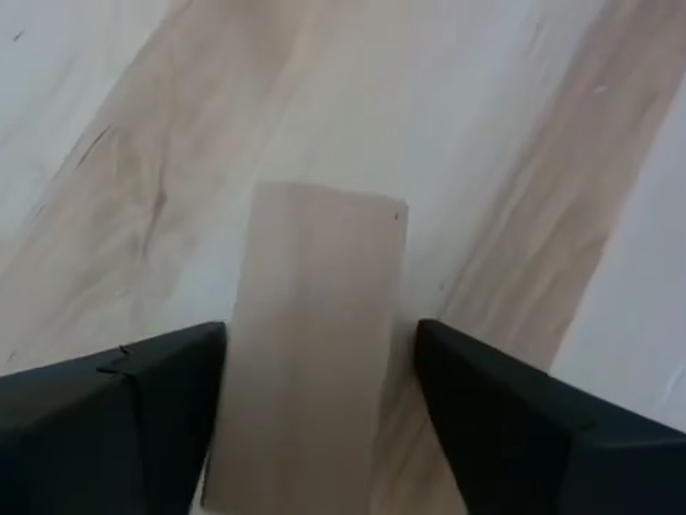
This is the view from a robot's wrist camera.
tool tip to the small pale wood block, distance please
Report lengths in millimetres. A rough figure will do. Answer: roughly 8 millimetres
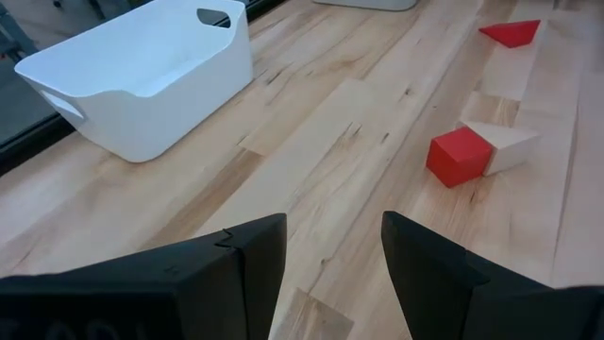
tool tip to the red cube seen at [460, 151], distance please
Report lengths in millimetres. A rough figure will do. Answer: roughly 154 millimetres
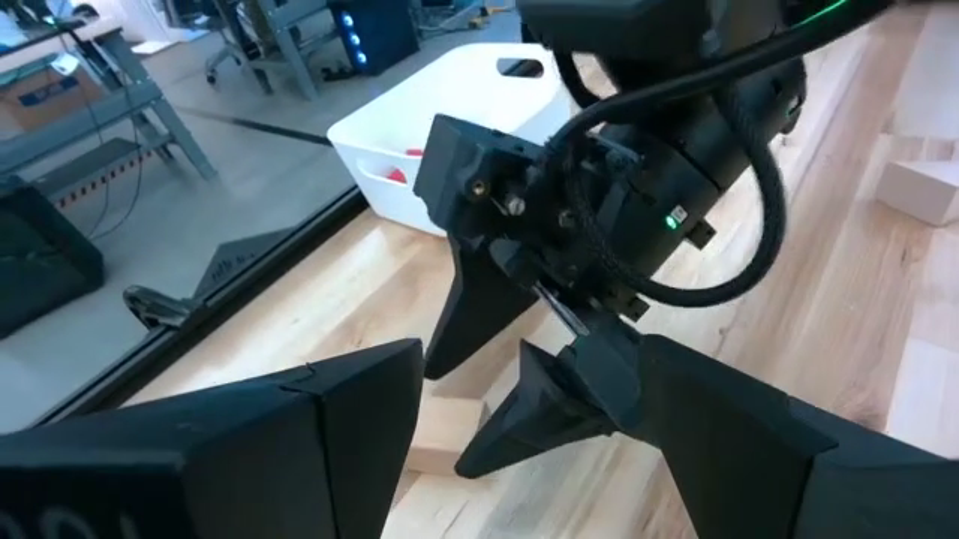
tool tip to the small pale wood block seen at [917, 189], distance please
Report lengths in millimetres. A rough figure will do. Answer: roughly 327 millimetres
